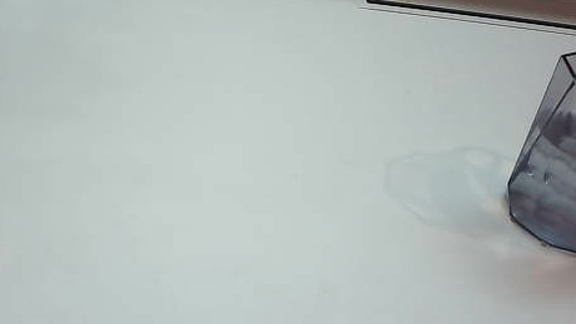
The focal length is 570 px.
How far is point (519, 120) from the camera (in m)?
0.477
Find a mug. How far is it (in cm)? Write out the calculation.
Pixel: (569, 156)
Edges: (560, 59), (560, 248)
Apparent size = 248 − 59 = 189 px
Real size ≈ 11.4 cm
Distance = focal length × real size ÷ apparent size = 570 × 11.4 ÷ 189 = 34.4 cm
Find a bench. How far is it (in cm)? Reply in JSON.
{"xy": [125, 159], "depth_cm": 36.6}
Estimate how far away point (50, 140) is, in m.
0.373
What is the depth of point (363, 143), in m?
0.417
